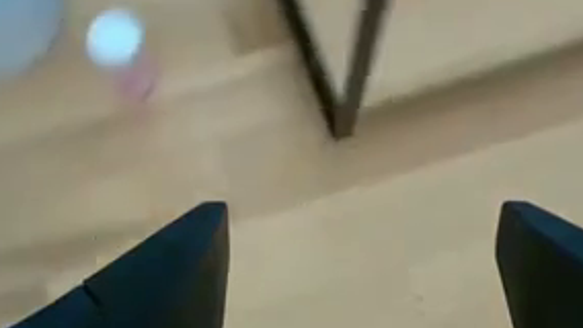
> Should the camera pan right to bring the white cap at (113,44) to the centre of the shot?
No.
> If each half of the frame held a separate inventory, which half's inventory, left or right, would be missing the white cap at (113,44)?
Right.
